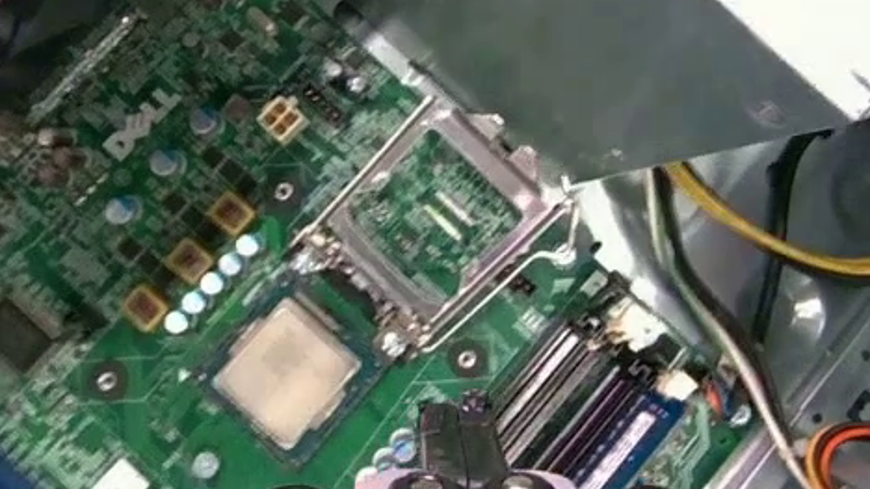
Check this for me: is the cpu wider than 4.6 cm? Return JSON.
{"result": false}
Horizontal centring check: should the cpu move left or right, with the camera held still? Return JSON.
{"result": "right"}
